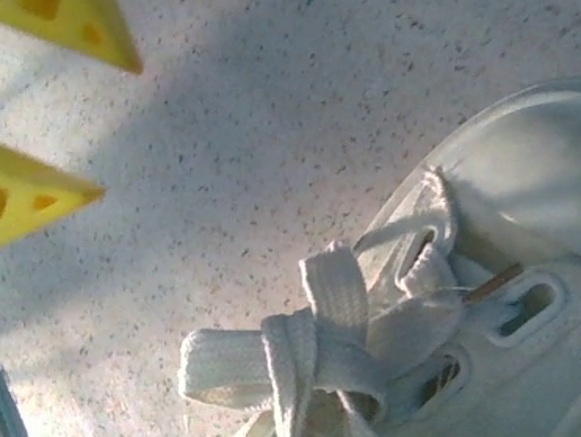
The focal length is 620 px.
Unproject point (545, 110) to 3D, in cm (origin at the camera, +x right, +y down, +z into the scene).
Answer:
(7.1, -3.0, 16.9)

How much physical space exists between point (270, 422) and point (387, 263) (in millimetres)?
60

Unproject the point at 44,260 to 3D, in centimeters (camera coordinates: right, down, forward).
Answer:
(-15.5, 2.7, 39.4)

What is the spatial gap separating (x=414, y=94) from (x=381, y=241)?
3.28 inches

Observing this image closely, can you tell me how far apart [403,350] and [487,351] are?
0.022 m

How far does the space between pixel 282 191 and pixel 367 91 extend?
0.195 ft

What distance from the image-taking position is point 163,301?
0.320 metres

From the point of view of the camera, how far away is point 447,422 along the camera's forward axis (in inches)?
6.21

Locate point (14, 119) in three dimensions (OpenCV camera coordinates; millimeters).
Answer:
(-197, -70, 452)

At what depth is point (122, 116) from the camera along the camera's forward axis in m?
0.373

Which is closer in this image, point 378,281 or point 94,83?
point 378,281

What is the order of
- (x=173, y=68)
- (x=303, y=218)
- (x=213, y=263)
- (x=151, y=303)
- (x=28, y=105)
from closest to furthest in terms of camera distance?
(x=303, y=218), (x=213, y=263), (x=151, y=303), (x=173, y=68), (x=28, y=105)

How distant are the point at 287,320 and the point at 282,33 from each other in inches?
7.68

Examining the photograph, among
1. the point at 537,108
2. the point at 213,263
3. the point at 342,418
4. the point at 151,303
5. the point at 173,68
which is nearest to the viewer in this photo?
the point at 342,418

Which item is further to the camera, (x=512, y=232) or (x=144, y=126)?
(x=144, y=126)

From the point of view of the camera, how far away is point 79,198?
17.9cm

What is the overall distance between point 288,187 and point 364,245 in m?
0.087

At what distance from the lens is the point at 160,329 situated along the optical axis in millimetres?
317

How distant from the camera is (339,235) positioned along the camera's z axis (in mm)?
262

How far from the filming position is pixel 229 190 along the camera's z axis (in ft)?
1.008

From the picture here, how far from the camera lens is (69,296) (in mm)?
370

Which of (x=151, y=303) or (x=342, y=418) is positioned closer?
(x=342, y=418)

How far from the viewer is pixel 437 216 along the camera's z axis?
184 millimetres
